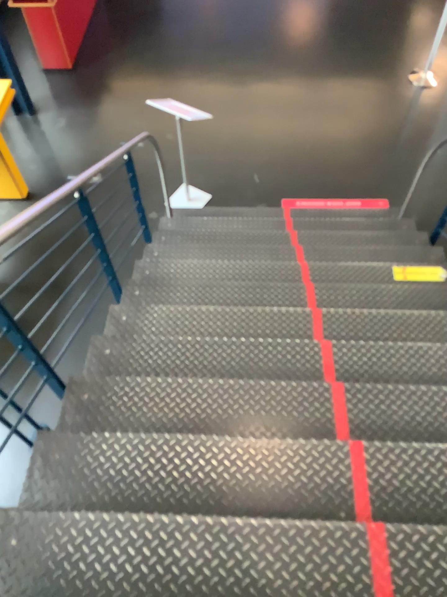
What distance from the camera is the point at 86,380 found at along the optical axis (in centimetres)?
216

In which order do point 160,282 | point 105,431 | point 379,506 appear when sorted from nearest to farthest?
point 379,506 → point 105,431 → point 160,282

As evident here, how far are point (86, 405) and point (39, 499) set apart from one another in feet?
1.52

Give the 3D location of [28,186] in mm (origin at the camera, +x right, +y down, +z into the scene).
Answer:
(-1864, -1013, 4699)

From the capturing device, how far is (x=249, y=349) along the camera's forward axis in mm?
2363

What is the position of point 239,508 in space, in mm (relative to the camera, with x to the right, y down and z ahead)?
(56, 696, 1583)

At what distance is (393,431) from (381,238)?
2199 mm

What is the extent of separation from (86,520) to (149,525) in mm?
191

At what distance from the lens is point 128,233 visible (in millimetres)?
4219

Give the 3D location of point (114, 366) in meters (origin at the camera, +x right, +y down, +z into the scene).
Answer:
(-0.50, 0.34, 2.29)

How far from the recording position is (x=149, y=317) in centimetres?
268

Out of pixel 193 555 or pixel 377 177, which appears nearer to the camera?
pixel 193 555

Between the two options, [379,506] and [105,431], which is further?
[105,431]

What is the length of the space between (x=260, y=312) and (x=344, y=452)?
1081 mm

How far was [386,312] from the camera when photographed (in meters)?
2.68

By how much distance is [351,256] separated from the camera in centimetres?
340

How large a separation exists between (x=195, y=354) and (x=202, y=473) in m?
0.75

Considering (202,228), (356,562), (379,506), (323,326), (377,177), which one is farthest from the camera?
(377,177)

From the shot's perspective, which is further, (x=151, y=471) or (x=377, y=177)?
(x=377, y=177)

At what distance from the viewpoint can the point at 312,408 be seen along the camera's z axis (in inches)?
77.8

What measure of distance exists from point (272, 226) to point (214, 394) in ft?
7.25

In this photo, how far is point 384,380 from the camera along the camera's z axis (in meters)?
2.15

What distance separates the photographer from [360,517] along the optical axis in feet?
4.82
